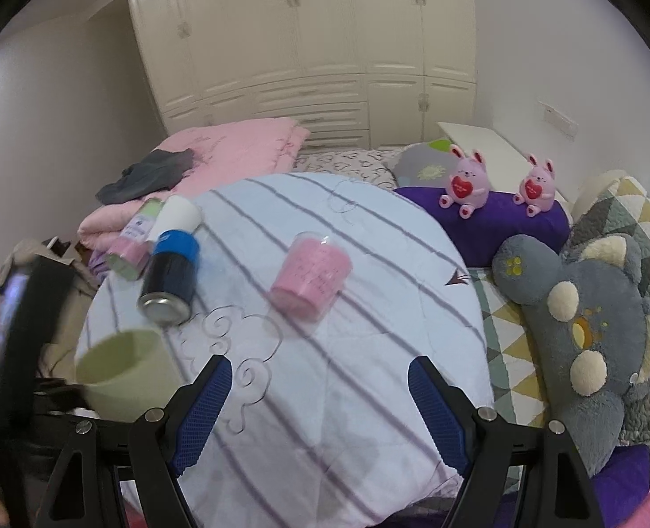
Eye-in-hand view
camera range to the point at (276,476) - 7 inches
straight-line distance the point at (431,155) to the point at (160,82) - 79 inches
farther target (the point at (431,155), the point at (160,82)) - the point at (160,82)
